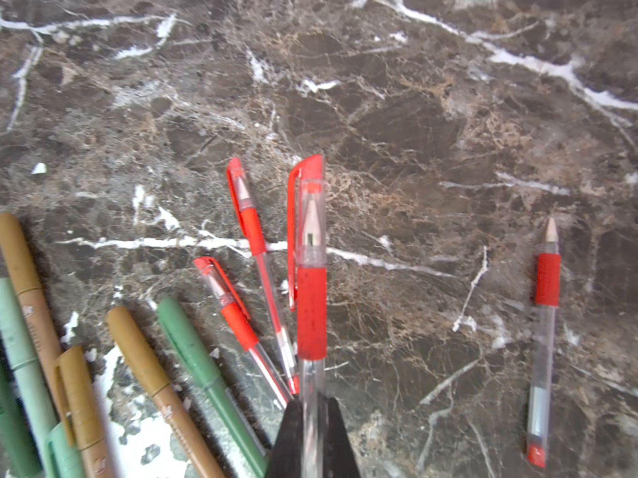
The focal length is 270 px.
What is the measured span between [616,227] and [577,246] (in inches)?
1.08

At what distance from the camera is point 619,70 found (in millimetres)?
196

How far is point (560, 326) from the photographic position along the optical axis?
0.568ft

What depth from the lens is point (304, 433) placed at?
78 mm

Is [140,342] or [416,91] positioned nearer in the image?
[140,342]

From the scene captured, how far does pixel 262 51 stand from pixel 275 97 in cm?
3.9

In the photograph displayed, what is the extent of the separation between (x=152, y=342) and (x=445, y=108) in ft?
0.835

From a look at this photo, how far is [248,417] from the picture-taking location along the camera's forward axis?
0.169 meters

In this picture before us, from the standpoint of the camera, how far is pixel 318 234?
0.295 feet

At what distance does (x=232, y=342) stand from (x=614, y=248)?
9.94 inches

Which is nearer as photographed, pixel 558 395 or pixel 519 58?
pixel 558 395

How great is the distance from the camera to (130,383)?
0.569 feet

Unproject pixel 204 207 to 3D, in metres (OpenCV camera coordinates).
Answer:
(-0.082, -0.021, 0.189)

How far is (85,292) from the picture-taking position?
0.182 m

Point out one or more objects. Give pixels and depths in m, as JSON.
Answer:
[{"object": "red pen", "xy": [311, 323], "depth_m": 0.088}]

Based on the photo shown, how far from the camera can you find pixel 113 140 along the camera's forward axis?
0.198 metres

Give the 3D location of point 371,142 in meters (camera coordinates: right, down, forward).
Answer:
(0.036, -0.064, 0.193)
